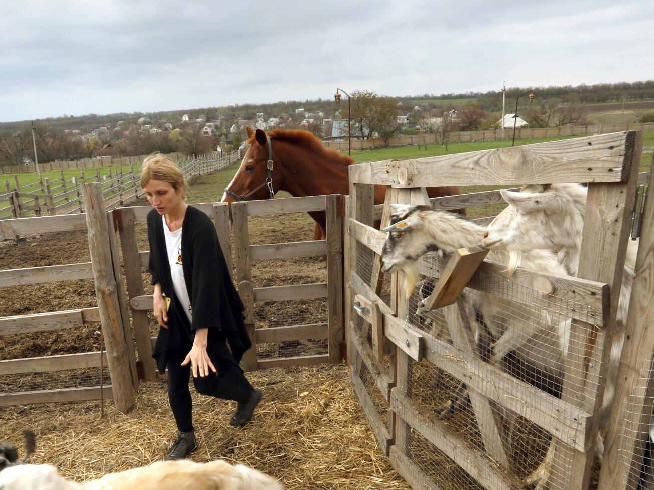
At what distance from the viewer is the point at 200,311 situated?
3.04 metres

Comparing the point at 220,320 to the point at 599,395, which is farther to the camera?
the point at 220,320

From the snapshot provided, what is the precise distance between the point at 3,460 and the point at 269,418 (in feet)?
7.03

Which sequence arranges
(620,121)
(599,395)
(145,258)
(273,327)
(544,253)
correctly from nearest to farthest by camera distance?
(599,395)
(544,253)
(273,327)
(145,258)
(620,121)

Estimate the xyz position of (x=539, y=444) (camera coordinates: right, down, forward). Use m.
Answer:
(1.53, 1.45, 3.55)

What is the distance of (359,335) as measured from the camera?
4.44m

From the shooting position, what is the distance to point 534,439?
3337 mm

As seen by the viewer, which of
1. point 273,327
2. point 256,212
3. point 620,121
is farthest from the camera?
point 620,121

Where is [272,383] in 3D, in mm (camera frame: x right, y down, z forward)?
(-571, 1443, 4775)

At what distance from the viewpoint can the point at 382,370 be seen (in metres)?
3.70

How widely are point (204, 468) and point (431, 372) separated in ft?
9.64

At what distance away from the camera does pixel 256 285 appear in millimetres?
7799

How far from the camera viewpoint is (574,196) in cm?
306

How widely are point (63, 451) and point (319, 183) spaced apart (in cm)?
517

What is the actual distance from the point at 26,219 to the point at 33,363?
138 centimetres

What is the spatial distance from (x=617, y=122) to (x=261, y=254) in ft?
180

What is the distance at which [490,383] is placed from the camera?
8.14 ft

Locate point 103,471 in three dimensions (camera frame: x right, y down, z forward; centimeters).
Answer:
(-174, 177, 340)

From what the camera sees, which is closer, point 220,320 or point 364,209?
point 220,320

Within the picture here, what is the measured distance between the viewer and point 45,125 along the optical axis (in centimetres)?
5421

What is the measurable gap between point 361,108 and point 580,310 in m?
57.9

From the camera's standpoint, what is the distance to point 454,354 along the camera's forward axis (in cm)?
269
